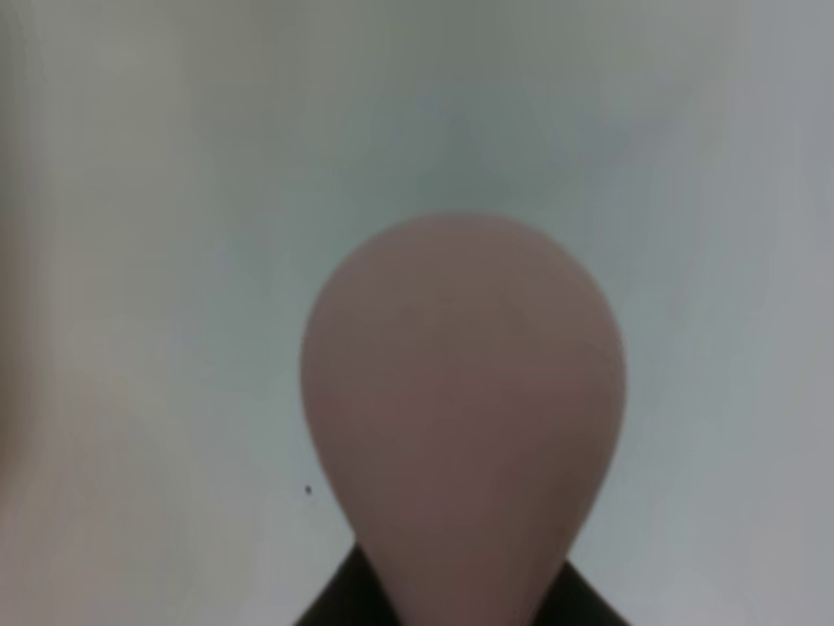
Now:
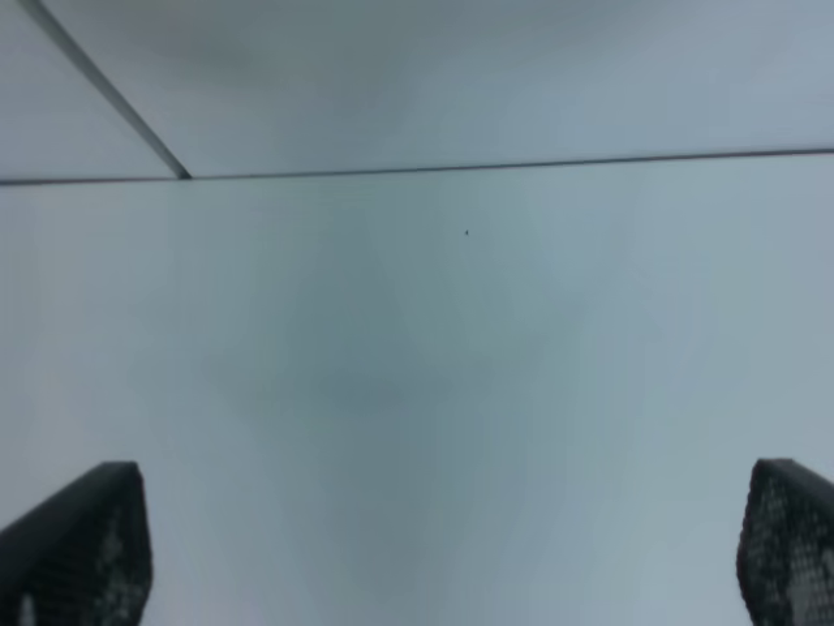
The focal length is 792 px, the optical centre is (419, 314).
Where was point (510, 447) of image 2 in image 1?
[672, 75]
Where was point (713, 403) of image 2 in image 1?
out of view
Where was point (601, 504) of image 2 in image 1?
[770, 149]
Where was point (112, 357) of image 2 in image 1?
out of view
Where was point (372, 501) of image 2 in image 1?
[503, 125]
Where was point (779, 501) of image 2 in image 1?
on the gripper
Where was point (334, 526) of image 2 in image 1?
[458, 149]
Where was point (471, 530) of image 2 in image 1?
[614, 167]
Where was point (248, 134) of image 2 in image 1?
out of view
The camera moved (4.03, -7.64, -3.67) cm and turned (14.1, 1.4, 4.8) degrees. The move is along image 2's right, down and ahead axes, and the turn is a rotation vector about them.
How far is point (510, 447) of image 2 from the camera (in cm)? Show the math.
Match in image 1: (672, 75)
Lens distortion: small
With the camera's turn undone = (672, 75) rotated by (-14.1, -1.4, -4.8) degrees = (628, 259)
Disparity in y = 259 - 447 = -188 px
Pixels from centre = 259 - 314 = -55 px
Depth = (focal length * move down - pixels from centre * move ahead) / disparity = (792 * (-7.64) - (-55) * (-3.67)) / (-188) = (-6050.88 - 201.85) / (-188) = -6252.73 / (-188) = 33.3 cm
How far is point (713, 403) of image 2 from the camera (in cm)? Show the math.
Match in image 1: out of view, so can't triangulate
Depth by eye ~ 34.3 cm
